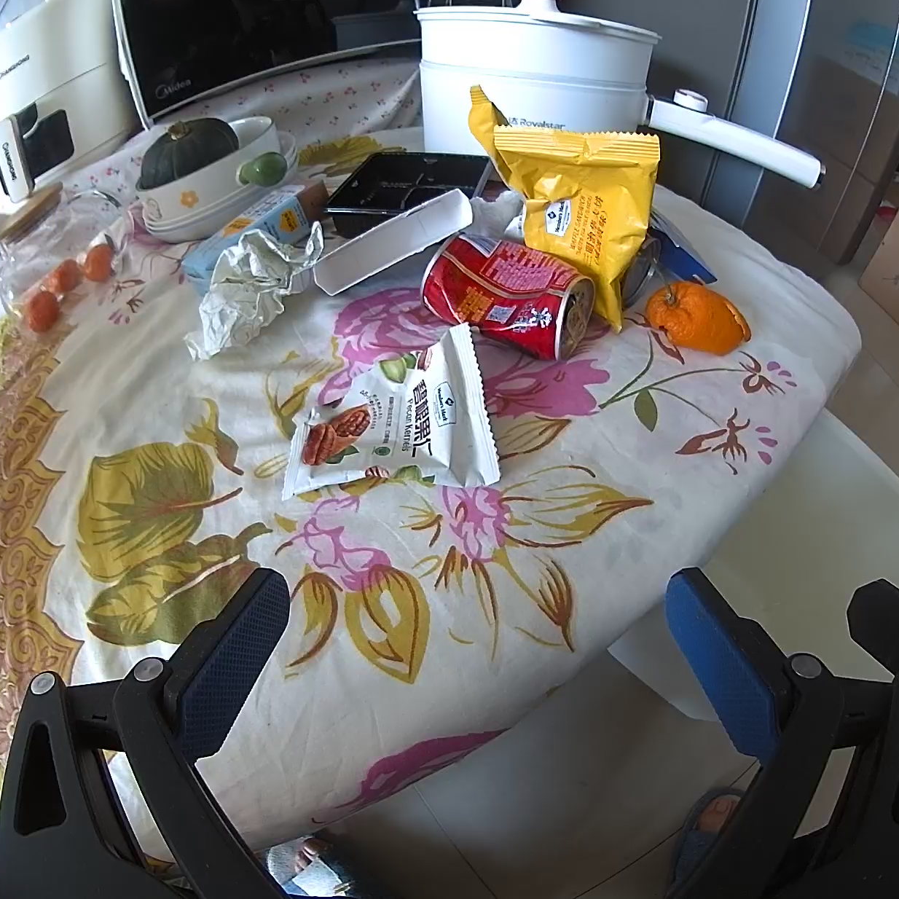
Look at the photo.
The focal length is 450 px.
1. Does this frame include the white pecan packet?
Yep
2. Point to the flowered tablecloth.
(132, 404)
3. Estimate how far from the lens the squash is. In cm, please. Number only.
27.2
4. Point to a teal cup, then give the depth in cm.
No teal cup in view
